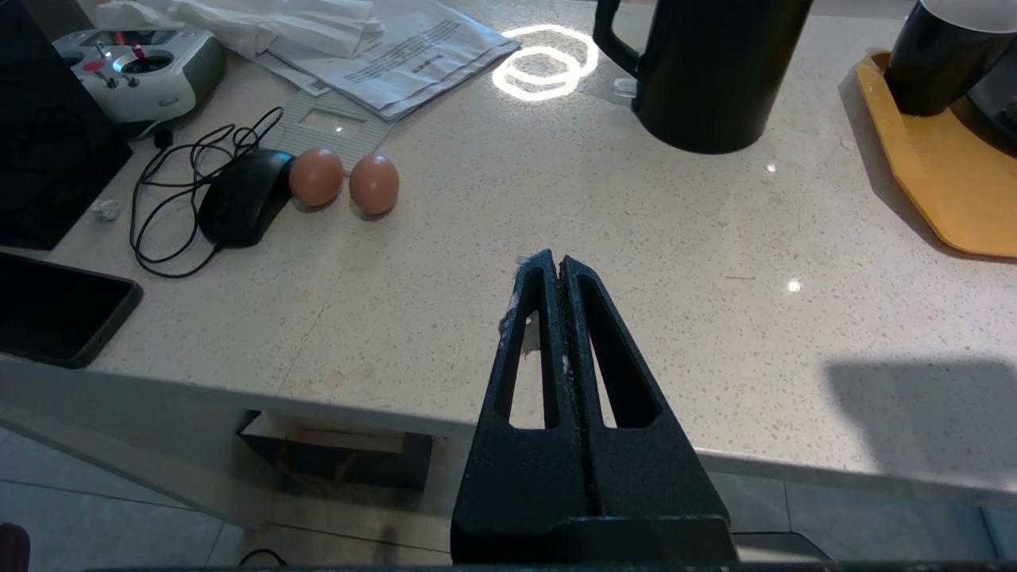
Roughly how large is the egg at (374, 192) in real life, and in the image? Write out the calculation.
Actual span ≈ 5.3 cm
Endpoints: (374, 155), (374, 214)
Span in pixels = 214 - 155 = 59 px
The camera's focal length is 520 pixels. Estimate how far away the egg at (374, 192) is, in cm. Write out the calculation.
Distance = focal length · actual span / span in pixels = 520 · 5.3 / 59 = 46.7 cm
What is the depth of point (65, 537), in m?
1.196
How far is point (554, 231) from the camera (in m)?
0.461
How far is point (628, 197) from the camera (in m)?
0.485
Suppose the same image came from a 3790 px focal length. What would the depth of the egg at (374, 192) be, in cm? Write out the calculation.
Distance = focal length · actual span / span in pixels = 3790 · 5.3 / 59 = 340.5 cm
